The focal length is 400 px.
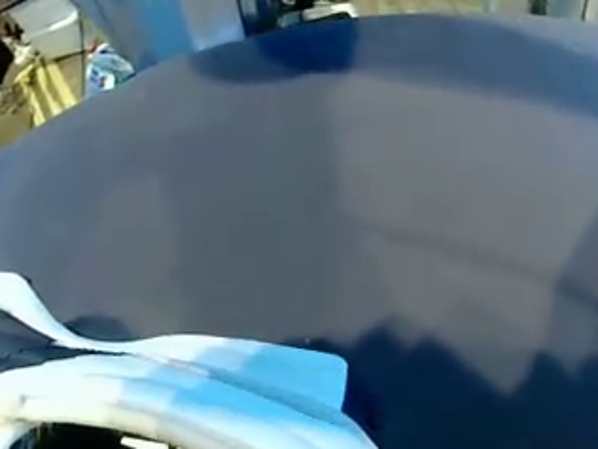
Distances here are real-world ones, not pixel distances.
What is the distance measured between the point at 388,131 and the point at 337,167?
0.049 m

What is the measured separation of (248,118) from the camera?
1.014 feet

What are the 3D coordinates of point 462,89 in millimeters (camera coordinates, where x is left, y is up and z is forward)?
(-126, 118, 302)

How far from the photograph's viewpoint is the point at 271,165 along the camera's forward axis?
0.945 feet

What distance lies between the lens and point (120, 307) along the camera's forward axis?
26.1cm

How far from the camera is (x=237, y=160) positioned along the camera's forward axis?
0.294 meters

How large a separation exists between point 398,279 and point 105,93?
330mm

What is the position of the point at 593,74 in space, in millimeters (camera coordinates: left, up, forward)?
(-275, 175, 308)

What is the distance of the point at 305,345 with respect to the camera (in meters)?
0.234

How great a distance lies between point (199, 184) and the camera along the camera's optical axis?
0.290m

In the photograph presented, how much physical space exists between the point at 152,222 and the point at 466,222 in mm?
222

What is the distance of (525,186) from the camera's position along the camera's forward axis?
0.261m

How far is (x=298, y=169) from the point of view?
28.4 cm

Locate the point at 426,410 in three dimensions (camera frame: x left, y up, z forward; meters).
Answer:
(-0.073, -0.109, 0.208)

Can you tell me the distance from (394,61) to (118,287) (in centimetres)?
27.7

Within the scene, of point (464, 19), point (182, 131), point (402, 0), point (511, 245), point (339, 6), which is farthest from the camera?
point (402, 0)

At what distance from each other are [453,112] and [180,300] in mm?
241

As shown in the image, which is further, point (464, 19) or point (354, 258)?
point (464, 19)

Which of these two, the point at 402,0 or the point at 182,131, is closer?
the point at 182,131

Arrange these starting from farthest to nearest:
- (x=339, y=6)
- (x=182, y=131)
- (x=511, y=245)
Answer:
(x=339, y=6)
(x=182, y=131)
(x=511, y=245)

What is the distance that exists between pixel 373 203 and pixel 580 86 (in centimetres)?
24.6

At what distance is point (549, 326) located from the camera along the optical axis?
0.217 meters

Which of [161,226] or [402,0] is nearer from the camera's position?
[161,226]
